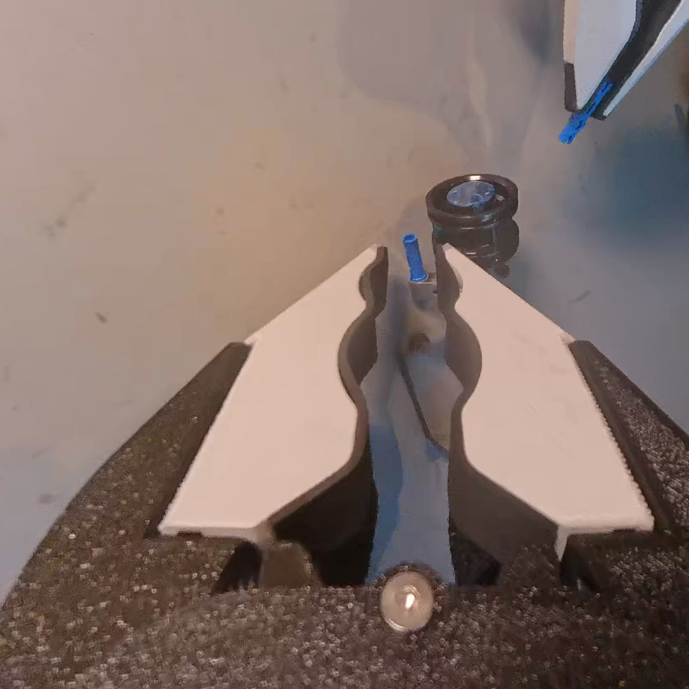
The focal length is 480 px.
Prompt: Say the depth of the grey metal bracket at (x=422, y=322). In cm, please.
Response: That's 16.9 centimetres.

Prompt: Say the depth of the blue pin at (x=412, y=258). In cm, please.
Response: That's 15.4 centimetres.

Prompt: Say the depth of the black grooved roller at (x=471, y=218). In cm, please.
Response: That's 14.1 centimetres.

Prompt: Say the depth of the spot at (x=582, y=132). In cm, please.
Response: That's 19.4 centimetres.

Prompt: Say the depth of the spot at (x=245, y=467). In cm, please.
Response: That's 7.7 centimetres.

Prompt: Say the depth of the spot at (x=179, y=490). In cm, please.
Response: That's 7.5 centimetres.

